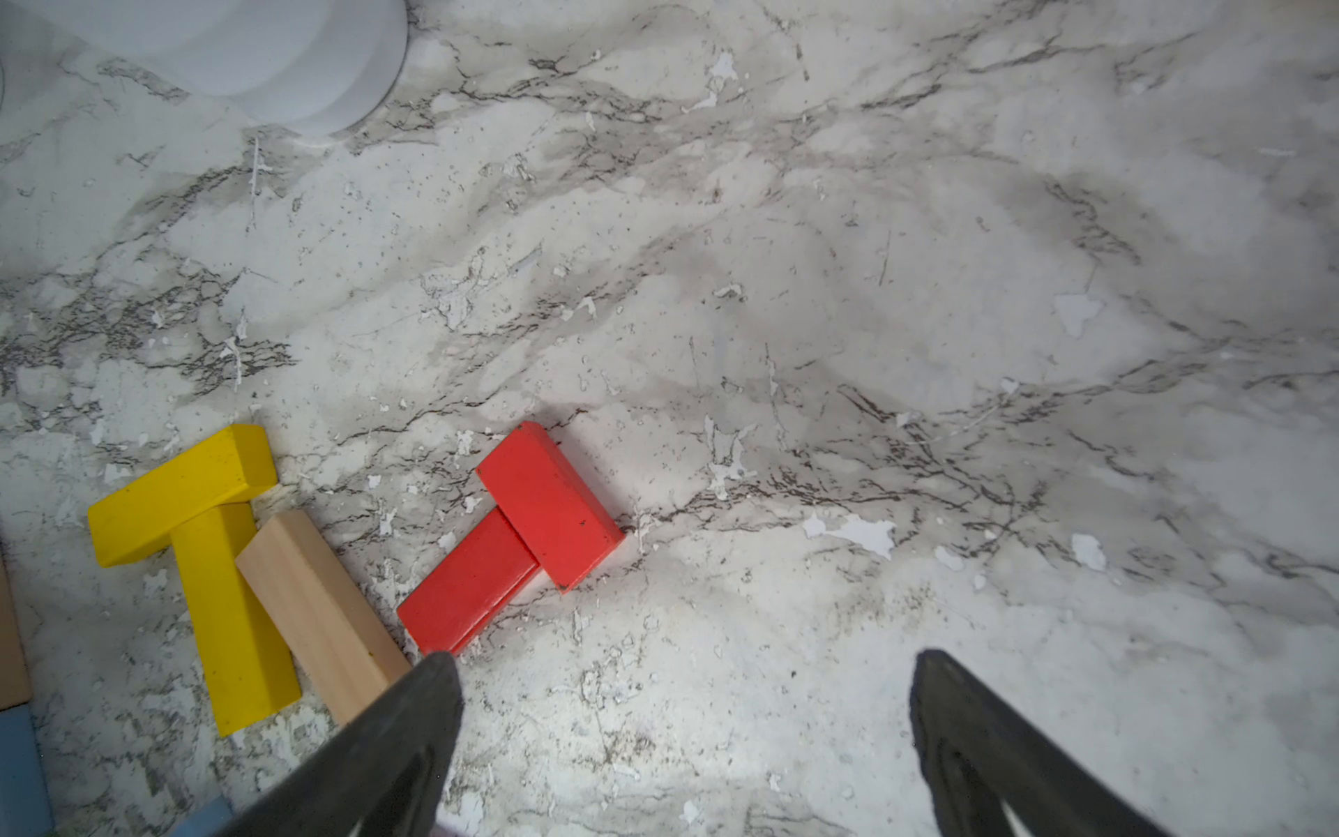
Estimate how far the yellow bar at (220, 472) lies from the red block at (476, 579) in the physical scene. 13.7 cm.
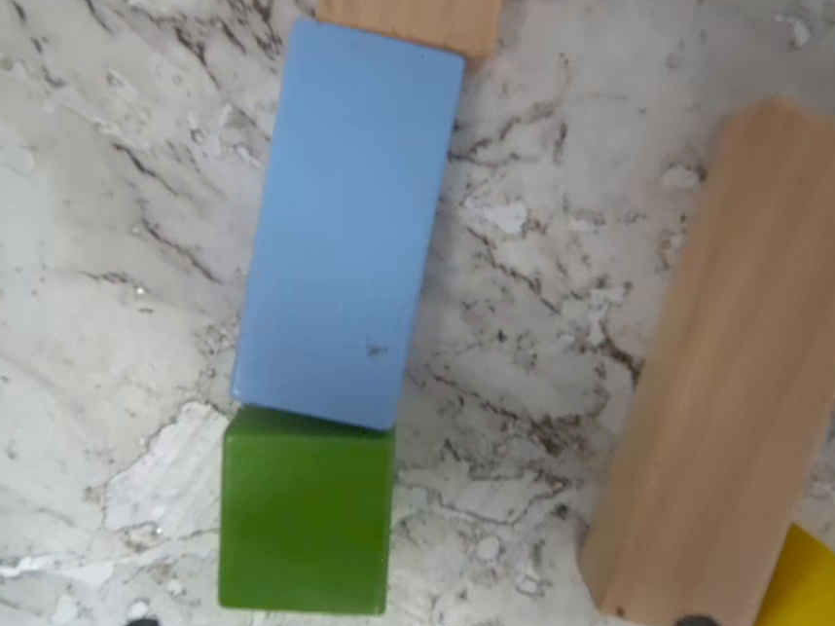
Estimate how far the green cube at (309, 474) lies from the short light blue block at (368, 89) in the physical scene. 6.1 cm.
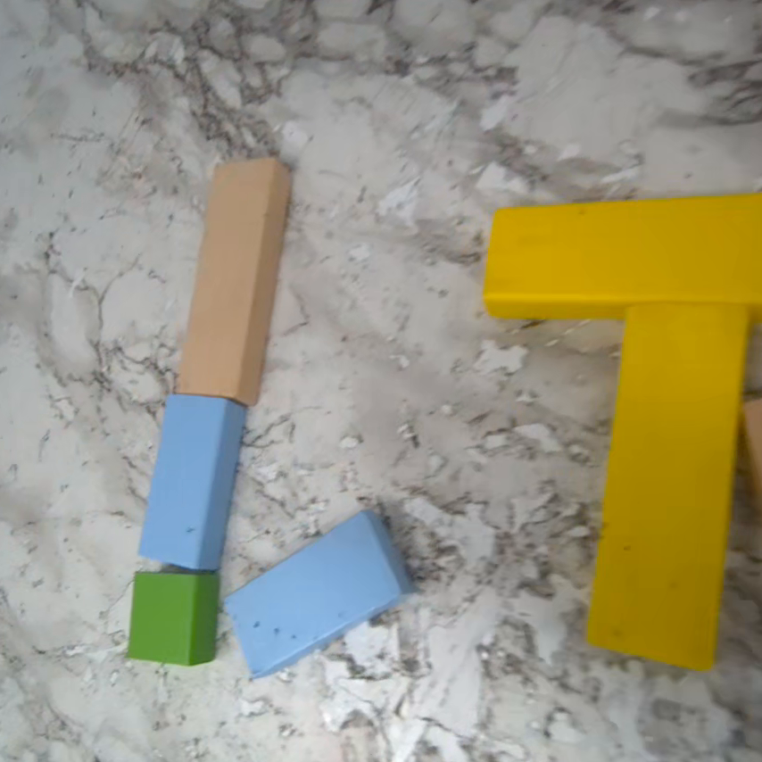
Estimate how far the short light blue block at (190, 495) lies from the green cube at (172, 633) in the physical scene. 4.7 cm.
